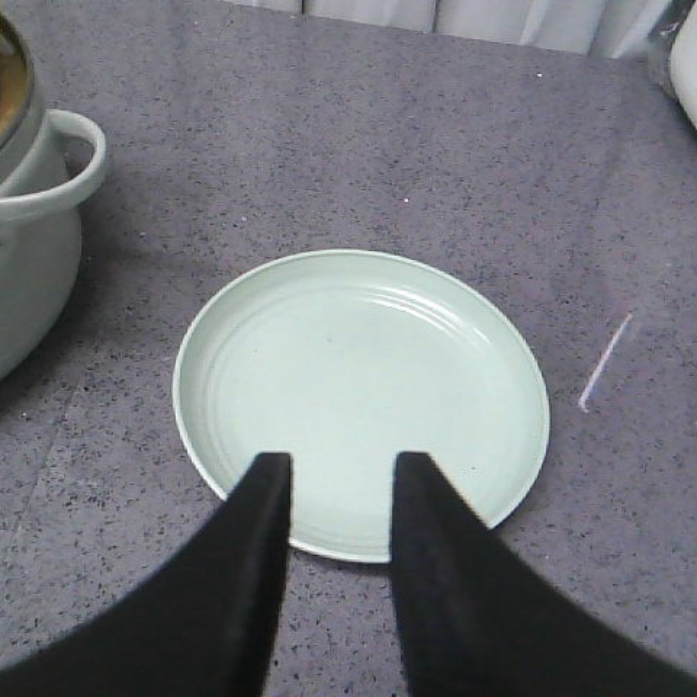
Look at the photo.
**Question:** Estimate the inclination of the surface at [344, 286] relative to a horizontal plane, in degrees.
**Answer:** approx. 25°

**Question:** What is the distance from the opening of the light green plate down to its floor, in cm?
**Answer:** approx. 2.0 cm

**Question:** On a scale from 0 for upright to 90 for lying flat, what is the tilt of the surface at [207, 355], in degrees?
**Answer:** approx. 51°

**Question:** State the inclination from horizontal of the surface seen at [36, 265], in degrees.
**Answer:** approx. 90°

